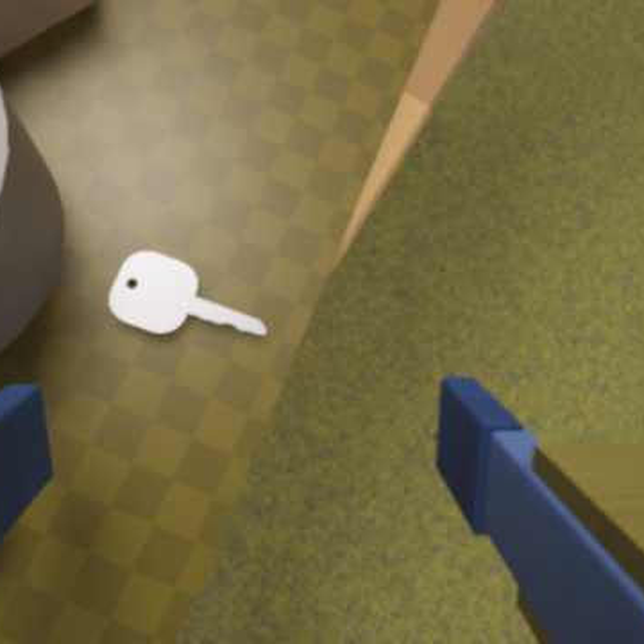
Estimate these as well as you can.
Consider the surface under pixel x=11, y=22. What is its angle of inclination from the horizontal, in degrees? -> 90°
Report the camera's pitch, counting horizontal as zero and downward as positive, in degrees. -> 72°
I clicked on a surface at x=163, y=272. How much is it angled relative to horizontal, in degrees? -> 0°
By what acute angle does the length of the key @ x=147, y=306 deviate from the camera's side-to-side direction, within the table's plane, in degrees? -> 18°
